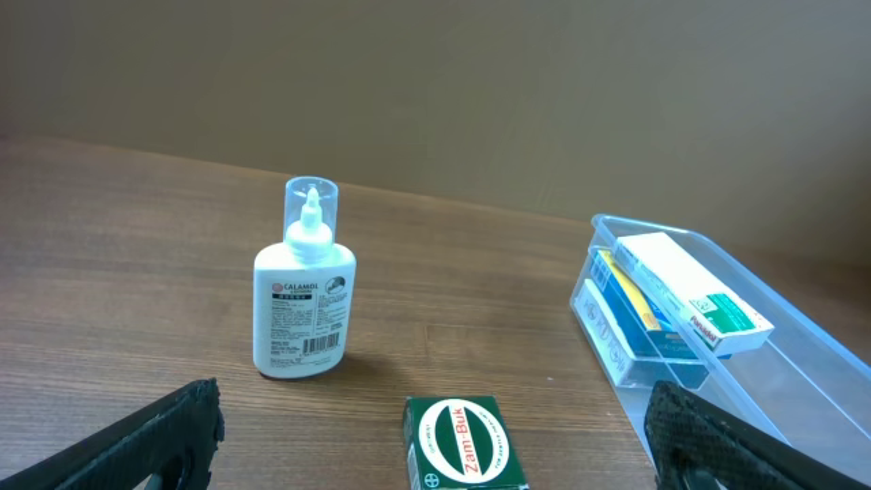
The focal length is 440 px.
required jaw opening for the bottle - 0.060 meters
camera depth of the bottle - 0.262 meters
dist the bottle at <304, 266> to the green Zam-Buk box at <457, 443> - 0.139 meters
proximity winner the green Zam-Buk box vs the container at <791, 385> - the green Zam-Buk box
